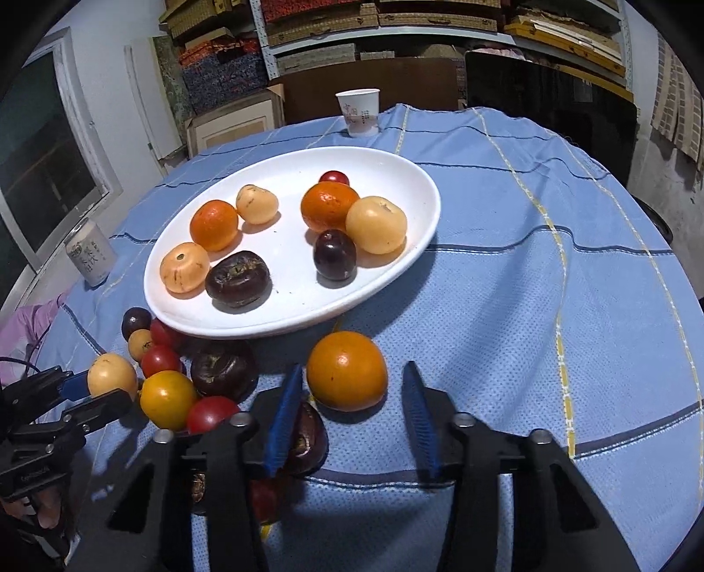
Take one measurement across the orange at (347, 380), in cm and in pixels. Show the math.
Real size ≈ 3.7 cm
Opposite edges: (344, 331), (349, 411)
Size in the image = √((349 − 344)² + (411 − 331)²) = 80 px
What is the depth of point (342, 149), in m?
0.273
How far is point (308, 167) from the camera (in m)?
0.284
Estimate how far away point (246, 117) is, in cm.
107.8
